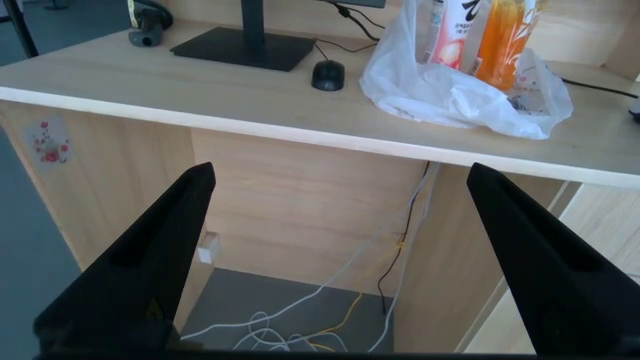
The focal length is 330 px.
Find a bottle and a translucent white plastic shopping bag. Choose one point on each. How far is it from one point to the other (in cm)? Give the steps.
Bottle: pixel (514, 15), depth ~ 46.8 cm
Translucent white plastic shopping bag: pixel (425, 93), depth ~ 42.7 cm
Offset in the image plane ~ 18.7 cm
Depth offset = 46.8 - 42.7 = 4.1 cm
Total distance = sqrt(offset in the image plane**2 + depth offset**2) = sqrt(18.7**2 + 4.1**2) = 19.1 cm
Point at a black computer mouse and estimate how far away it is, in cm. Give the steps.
Location: (327, 81)
Opposite edges: (313, 75), (344, 75)
Apparent size = 344 - 313 = 31 px
Physical size ~ 4.9 cm
Depth = focal length * physical size / apparent size = 330 * 4.9 / 31 = 52.2 cm
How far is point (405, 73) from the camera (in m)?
0.460
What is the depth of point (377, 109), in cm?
47.0
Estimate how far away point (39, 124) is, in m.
0.535
